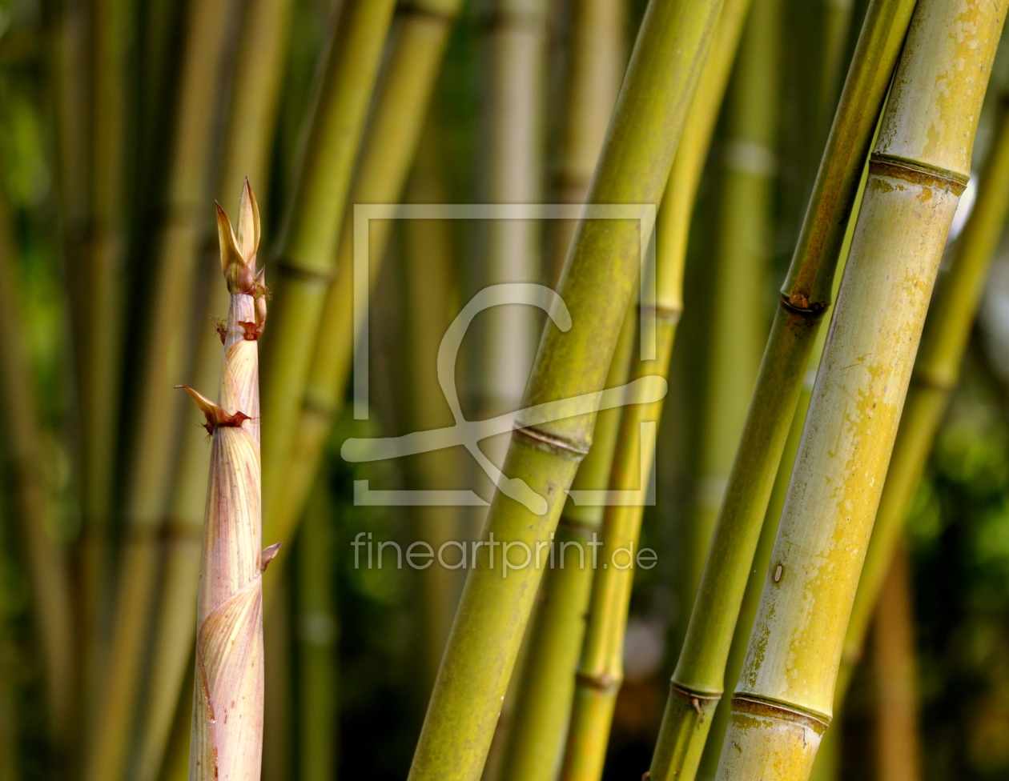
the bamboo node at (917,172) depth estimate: 61.0 cm
